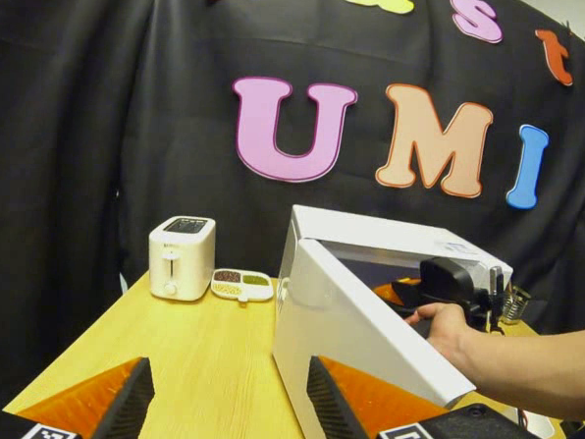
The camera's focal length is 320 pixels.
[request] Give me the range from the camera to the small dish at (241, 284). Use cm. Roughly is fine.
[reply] 73 cm
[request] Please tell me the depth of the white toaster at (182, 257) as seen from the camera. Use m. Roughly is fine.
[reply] 0.58 m
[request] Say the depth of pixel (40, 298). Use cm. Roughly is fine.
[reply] 53 cm
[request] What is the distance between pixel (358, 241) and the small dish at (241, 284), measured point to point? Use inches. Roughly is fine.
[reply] 14 in
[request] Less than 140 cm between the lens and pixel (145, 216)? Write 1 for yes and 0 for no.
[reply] 1
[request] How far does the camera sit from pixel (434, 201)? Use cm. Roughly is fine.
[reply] 82 cm
